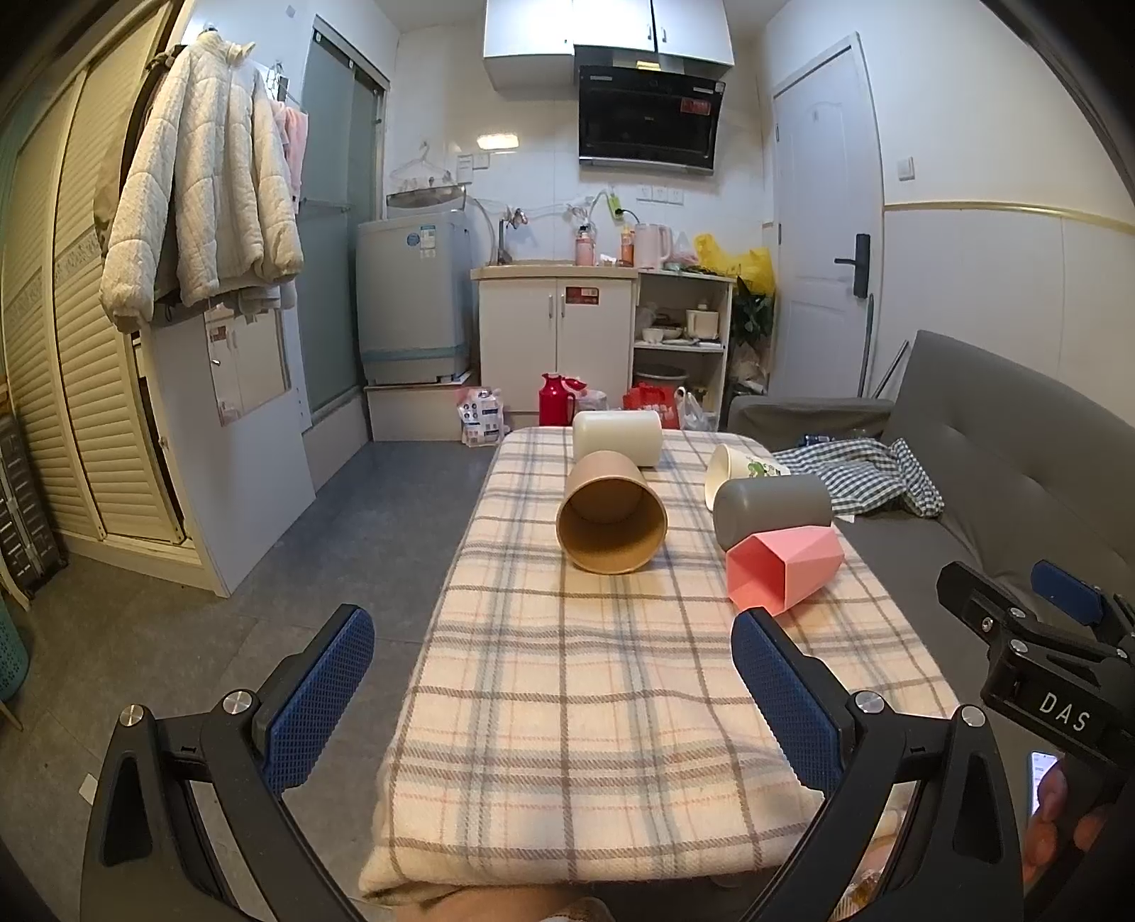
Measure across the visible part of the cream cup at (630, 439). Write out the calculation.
Real size ≈ 10.9 cm
Endpoints: (572, 439), (663, 439)
Apparent size = 663 - 572 = 91 px
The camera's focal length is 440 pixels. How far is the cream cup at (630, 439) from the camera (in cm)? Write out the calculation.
Distance from the camera = focal length × real size / apparent size = 440 × 10.9 / 91 = 52.7 cm
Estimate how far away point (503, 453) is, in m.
0.579
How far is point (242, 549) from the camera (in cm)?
106.2
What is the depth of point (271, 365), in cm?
119.2
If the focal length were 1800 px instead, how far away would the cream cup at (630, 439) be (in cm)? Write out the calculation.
Distance from the camera = focal length × real size / apparent size = 1800 × 10.9 / 91 = 215.6 cm
